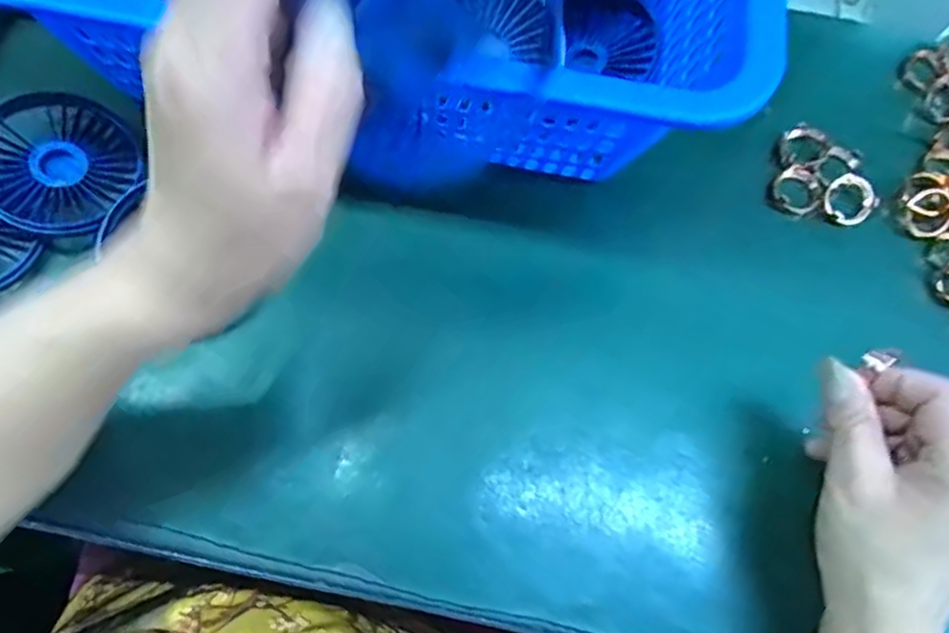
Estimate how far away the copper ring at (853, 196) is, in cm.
38.2
